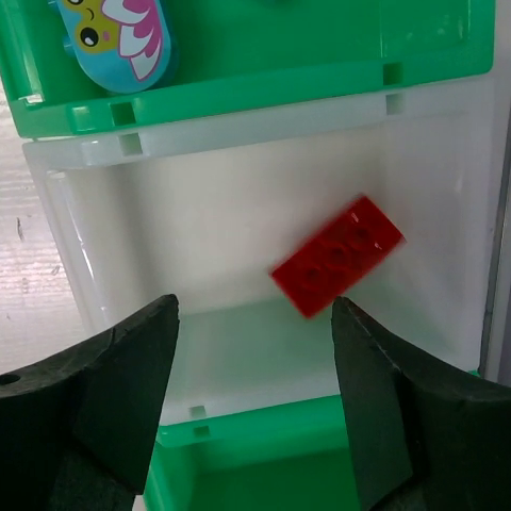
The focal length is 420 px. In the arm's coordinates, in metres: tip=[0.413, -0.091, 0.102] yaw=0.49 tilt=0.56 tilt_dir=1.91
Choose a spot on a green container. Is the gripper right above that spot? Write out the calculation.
Green container: at (251, 53)
Going straight down, the gripper lands at: (244, 236)
Error right in the picture ~ 0.004 m
Error up in the picture ~ 0.092 m
Picture right, in the arm's axes = (cos(yaw), sin(yaw)) = (cos(0.49), sin(0.49)) = (0.882, 0.471)
Picture up, in the arm's axes = (-sin(yaw), cos(yaw)) = (-0.471, 0.882)
Move = error right * picture right + error up * picture up = 0.004 * (0.882, 0.471) + 0.092 * (-0.471, 0.882) = (-0.040, 0.083) m
New position = tip + move = (0.413, -0.091) + (-0.040, 0.083) = (0.373, -0.008) m
Distance to move = sqrt((-0.040)**2 + 0.083**2) = 0.092 m
Lined up (within 0.02 m)? 0.092 >= 0.02, so no
